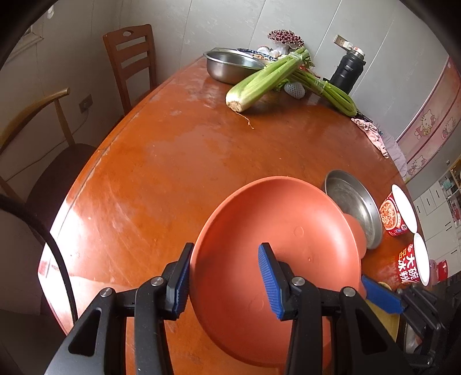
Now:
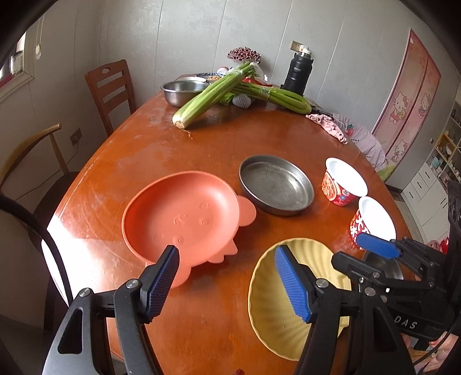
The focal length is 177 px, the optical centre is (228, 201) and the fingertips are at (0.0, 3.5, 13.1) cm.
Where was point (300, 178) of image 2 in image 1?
[368, 203]
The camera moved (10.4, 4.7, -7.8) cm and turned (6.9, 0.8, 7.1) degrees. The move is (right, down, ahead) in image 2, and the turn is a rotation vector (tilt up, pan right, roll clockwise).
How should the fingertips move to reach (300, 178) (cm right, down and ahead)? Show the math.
Same point in image 1: (368, 203)
Lens distortion: too large to triangulate
Depth ≈ 32.4 cm
Right of the camera ≈ 14.0 cm
Down from the camera ≈ -4.6 cm
Offset = (right, down, depth) - fingertips = (14.0, -4.6, 32.4) - (0.0, 3.5, 13.1) = (14.0, -8.1, 19.3) cm
Between the fingers? no
